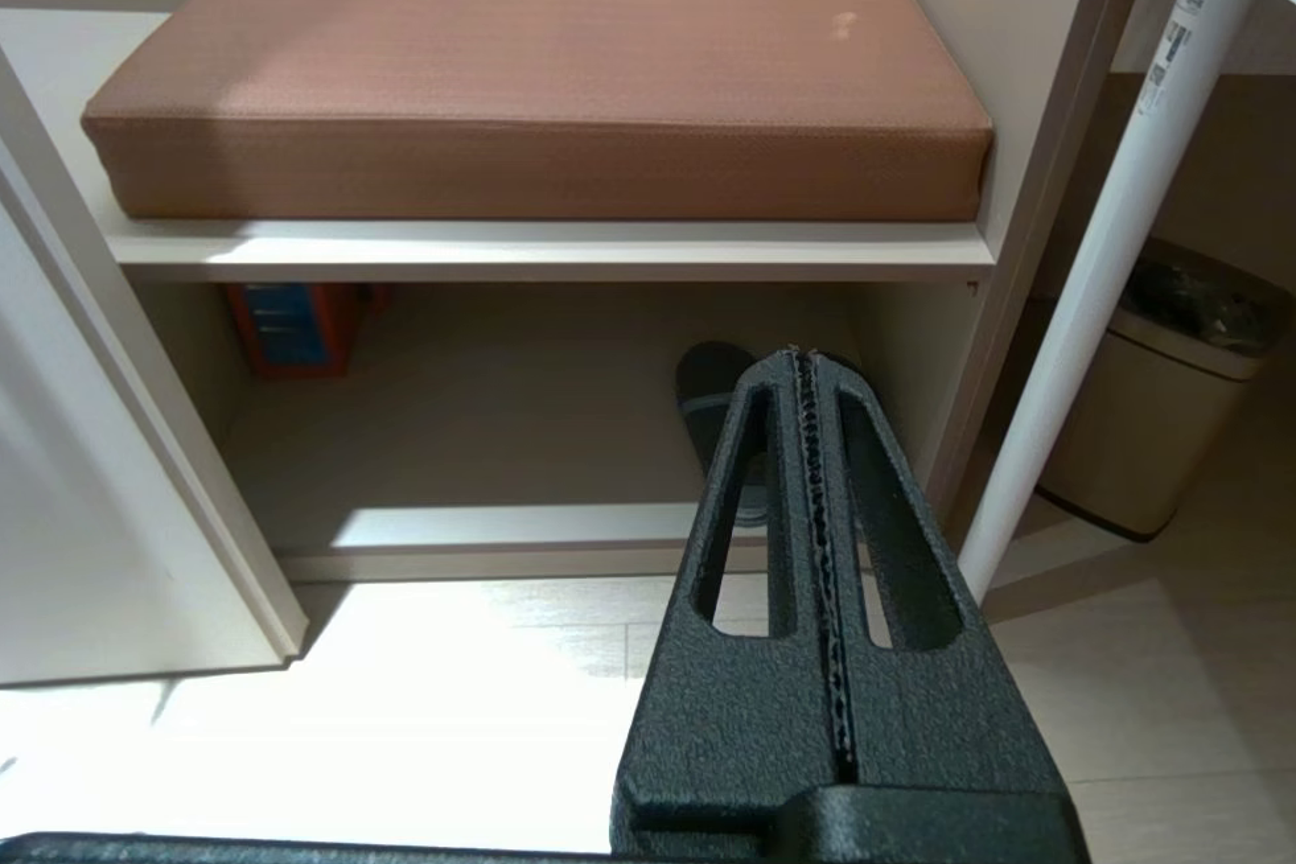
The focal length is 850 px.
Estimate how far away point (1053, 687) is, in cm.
87.9
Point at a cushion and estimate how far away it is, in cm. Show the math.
Position in the image: (370, 82)
Edges: (106, 84), (967, 84)
Apparent span = 967 − 106 = 861 px
Actual span ≈ 66.7 cm
Distance = focal length × actual span / apparent span = 850 × 66.7 / 861 = 65.8 cm
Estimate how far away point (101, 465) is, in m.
0.643
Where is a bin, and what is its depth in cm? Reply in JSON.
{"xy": [1197, 326], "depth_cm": 83.5}
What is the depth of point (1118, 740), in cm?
84.2
